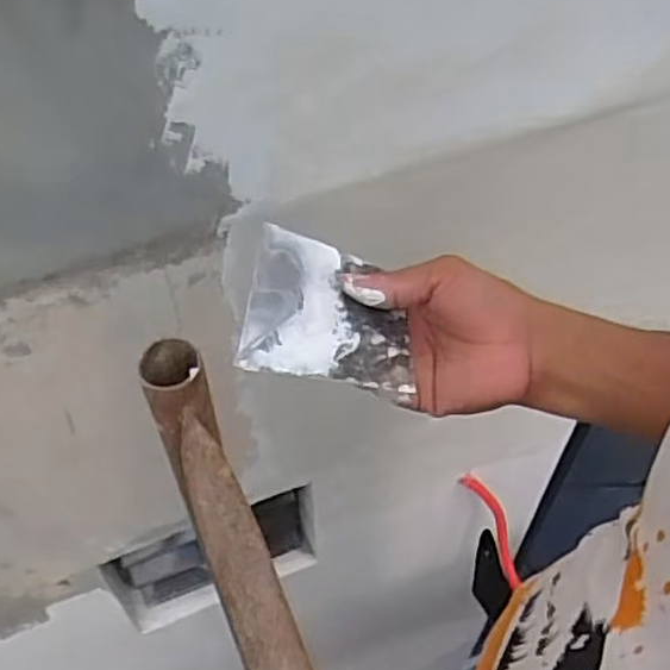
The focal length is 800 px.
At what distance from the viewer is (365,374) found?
0.415m

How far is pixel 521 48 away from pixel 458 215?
215 mm

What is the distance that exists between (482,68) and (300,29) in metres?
0.200

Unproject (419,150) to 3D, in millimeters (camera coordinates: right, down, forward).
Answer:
(81, -179, 773)

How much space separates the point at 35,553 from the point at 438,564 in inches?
47.41

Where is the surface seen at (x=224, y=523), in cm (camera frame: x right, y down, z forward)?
(-6.7, 11.2, 48.4)

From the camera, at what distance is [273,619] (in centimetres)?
45.2

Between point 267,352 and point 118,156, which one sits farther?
point 118,156

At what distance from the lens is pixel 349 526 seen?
1606mm

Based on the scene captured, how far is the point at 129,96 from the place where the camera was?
595 mm

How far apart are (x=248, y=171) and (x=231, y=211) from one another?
46 mm

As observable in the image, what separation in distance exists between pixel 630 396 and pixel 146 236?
1.448 ft

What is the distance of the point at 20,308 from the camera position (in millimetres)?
723

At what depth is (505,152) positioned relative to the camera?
0.843 meters

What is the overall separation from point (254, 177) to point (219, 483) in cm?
31.1

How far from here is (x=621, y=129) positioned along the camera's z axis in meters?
0.902

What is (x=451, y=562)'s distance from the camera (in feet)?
6.849

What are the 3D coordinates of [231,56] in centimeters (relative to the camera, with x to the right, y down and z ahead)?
(-7.8, -20.9, 59.7)

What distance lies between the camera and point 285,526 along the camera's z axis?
1.470m
